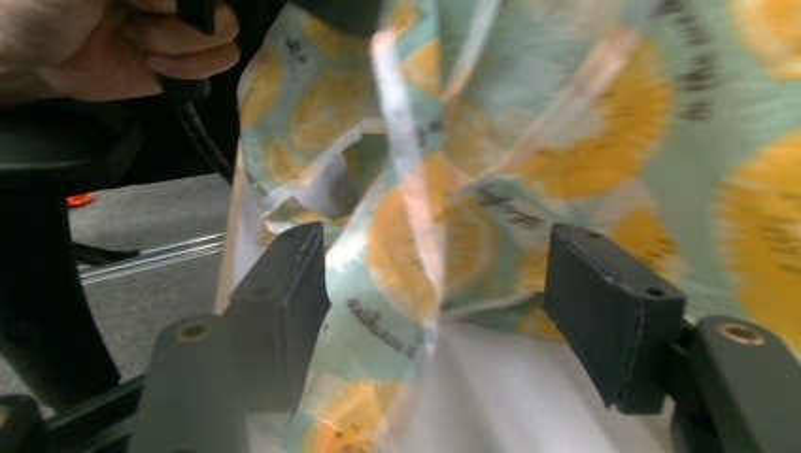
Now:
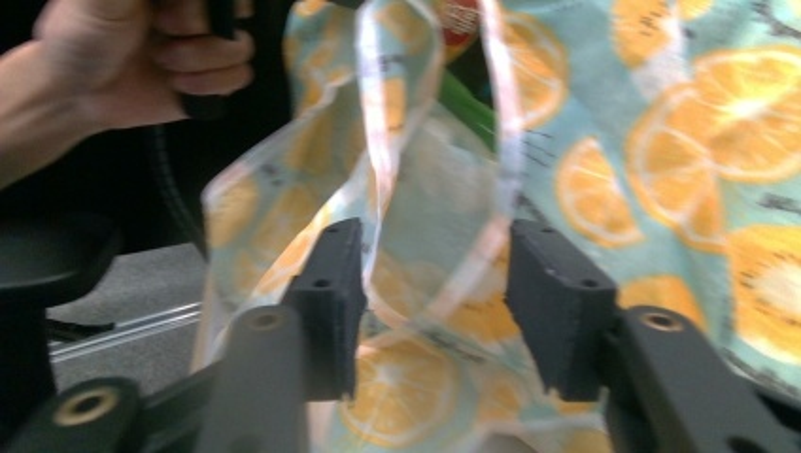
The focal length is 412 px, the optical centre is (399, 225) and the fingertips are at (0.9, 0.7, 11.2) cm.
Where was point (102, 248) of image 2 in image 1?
[116, 145]
